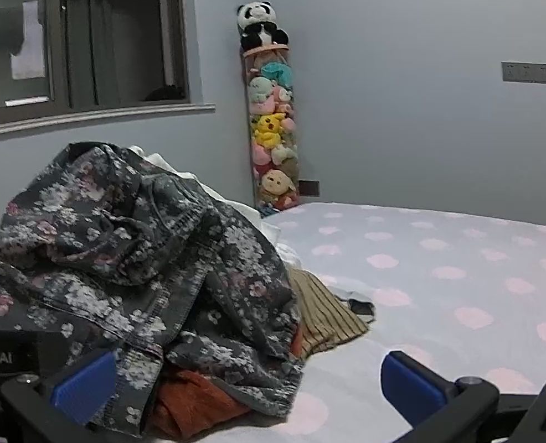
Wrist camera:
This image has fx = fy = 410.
### Quick one: the spot at (275, 118) or the spot at (334, 336), which is farther out from the camera? Reply in plain English.
The spot at (275, 118), I'd say.

### Which has the lower depth value, the spot at (452, 297) or the spot at (5, 55)? Reply in plain English.
The nearer one is the spot at (452, 297).

### What's the camera depth reading for the spot at (538, 302) in millimeters? Reply in plain English.
The camera is 589 millimeters from the spot at (538, 302).

### Tell me the distance from the viewpoint to the spot at (348, 182). Report lengths in millimeters. Reply in plain English.
Looks like 2118 millimeters.

### camera to the spot at (338, 343) distance pls
Report lengths in millimeters. Reply in plain English.
I'd estimate 555 millimeters.

### How far are the spot at (5, 55) and the spot at (338, 343) from each other in millimeters? Reply in plain English.
About 1904 millimeters, straight-line.

